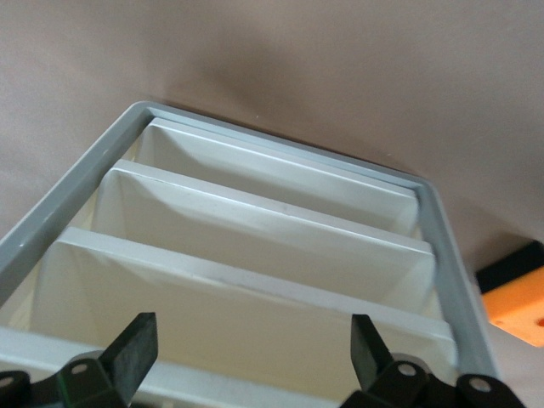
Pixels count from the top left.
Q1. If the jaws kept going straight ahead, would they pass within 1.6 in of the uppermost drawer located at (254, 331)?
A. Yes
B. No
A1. A.

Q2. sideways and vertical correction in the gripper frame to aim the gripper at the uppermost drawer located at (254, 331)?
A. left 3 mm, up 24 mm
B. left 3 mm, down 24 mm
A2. B.

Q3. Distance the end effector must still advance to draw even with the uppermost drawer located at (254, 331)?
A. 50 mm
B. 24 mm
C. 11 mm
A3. A.

